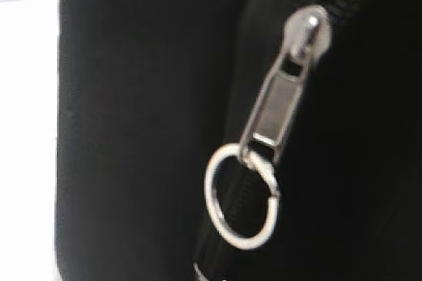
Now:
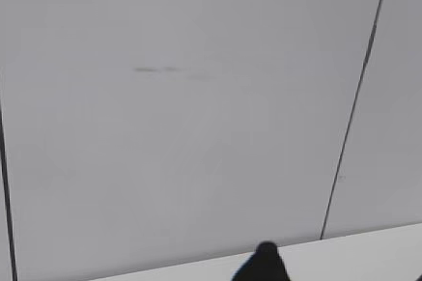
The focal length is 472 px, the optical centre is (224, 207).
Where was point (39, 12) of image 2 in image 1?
out of view
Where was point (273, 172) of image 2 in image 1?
out of view
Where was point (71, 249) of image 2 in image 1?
out of view
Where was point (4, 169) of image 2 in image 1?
out of view
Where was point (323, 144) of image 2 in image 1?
out of view
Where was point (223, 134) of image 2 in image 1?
out of view
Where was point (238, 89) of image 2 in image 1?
out of view
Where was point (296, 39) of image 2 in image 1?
out of view
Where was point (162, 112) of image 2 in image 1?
out of view
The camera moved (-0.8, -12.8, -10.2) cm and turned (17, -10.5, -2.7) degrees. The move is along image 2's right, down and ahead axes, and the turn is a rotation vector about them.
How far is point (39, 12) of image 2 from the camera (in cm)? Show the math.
In image 1: out of view, so can't triangulate
Estimated depth: about 42.0 cm
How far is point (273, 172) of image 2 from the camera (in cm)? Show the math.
In image 1: out of view, so can't triangulate
Estimated depth: about 60.9 cm
